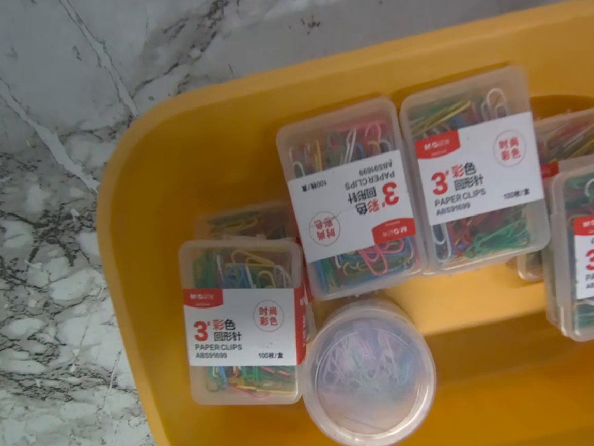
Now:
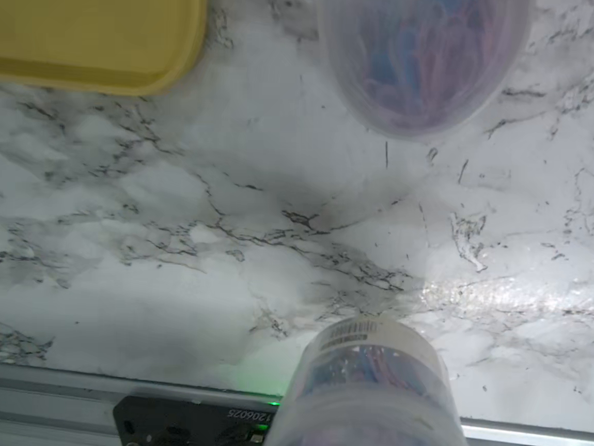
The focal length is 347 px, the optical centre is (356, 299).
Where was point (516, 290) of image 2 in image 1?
out of view
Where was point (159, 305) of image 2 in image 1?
out of view
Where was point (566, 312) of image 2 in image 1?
out of view
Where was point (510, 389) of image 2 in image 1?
out of view
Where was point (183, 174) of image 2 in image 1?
out of view
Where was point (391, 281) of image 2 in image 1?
out of view
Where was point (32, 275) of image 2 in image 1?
out of view
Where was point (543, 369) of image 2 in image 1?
out of view
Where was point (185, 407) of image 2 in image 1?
out of view
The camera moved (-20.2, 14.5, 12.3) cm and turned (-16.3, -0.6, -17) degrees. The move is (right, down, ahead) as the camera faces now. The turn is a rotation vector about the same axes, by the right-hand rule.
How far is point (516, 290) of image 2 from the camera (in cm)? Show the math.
Match in image 1: out of view, so can't triangulate
Estimated depth ≈ 17.4 cm
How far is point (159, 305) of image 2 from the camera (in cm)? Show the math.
Match in image 1: out of view, so can't triangulate
Estimated depth ≈ 19.9 cm
